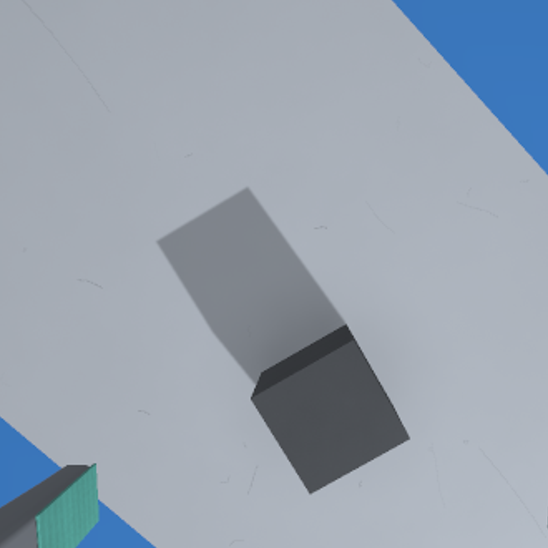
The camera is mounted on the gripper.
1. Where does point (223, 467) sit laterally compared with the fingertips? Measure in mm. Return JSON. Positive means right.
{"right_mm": -53}
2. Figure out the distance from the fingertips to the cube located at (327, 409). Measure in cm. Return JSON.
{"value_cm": 10.1}
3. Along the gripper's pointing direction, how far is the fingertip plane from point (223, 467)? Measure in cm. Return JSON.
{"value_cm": 14.8}
